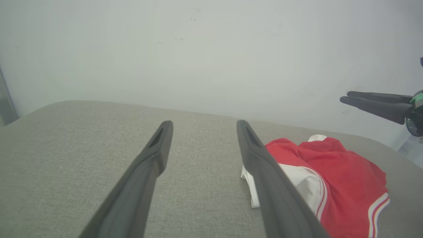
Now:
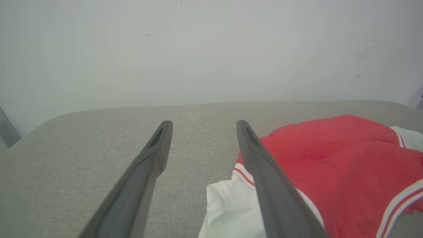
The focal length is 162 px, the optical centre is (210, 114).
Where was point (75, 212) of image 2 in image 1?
[71, 186]
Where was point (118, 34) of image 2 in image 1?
[133, 37]
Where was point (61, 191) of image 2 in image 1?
[61, 167]
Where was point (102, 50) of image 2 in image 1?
[116, 49]
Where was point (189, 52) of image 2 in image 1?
[195, 64]
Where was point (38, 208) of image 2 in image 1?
[38, 178]
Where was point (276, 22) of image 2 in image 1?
[277, 51]
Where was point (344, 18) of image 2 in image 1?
[339, 57]
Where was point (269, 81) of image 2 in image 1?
[264, 103]
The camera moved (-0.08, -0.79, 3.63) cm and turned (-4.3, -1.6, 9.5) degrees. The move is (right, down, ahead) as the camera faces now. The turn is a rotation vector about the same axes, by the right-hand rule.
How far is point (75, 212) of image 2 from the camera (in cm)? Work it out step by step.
Same point in image 1: (71, 186)
Lens distortion: too large to triangulate
Estimated depth ≈ 18.5 cm
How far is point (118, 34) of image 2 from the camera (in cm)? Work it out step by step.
Same point in image 1: (133, 37)
Lens distortion: small
With the camera's turn undone = (133, 37) rotated by (4.3, 1.6, -9.5) degrees = (123, 37)
Shift in x = 123 − 118 = 5 px, too small to triangulate
Estimated depth ≈ 50.0 cm
